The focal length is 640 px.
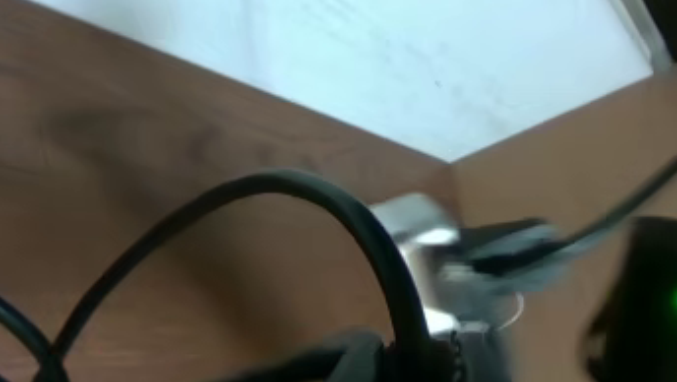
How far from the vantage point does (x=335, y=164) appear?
78.2cm

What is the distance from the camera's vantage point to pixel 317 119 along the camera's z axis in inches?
30.84

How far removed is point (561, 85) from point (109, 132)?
591 millimetres

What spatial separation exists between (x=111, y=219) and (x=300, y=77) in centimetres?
27.3

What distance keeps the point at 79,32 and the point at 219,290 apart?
238 mm

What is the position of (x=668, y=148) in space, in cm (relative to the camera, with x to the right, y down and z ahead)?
(46.4, -5.8, 84.6)

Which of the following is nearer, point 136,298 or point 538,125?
point 136,298

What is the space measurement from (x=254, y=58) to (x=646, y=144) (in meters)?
0.57

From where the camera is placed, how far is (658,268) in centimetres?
20.2

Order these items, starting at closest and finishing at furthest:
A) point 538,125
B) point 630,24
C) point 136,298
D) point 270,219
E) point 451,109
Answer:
1. point 136,298
2. point 270,219
3. point 630,24
4. point 451,109
5. point 538,125

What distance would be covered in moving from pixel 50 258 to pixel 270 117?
1.000 ft

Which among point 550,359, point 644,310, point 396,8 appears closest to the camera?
point 644,310

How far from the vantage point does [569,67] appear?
2.628 ft

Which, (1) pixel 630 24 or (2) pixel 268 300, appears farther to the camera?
(1) pixel 630 24

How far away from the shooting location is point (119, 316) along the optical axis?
48.0 centimetres

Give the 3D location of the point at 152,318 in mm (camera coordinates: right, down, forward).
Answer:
(-135, 93, 502)

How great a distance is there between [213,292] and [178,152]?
0.12 meters

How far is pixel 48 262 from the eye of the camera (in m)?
0.45

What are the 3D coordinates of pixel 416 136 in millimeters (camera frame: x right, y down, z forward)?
(116, -80, 929)

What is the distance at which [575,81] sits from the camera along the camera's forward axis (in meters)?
0.85

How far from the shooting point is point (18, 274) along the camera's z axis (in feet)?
1.42

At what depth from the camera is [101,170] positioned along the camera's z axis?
1.667 feet

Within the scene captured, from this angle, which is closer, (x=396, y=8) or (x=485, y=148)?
(x=396, y=8)
